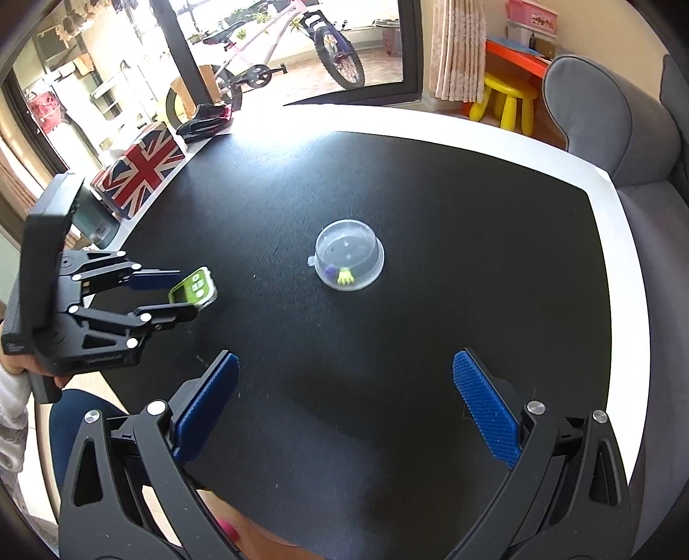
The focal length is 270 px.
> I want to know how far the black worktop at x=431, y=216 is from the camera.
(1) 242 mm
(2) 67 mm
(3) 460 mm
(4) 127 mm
(1) 242 mm
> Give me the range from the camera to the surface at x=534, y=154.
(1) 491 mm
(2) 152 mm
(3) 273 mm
(3) 273 mm
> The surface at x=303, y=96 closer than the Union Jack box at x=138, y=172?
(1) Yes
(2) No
(2) No
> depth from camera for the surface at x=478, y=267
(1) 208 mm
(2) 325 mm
(1) 208 mm
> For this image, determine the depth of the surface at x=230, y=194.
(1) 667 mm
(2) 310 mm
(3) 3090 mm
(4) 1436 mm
(2) 310 mm
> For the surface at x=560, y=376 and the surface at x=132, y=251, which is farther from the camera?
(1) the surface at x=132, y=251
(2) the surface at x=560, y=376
(1) the surface at x=132, y=251
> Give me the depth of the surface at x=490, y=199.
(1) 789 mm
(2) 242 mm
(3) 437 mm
(2) 242 mm
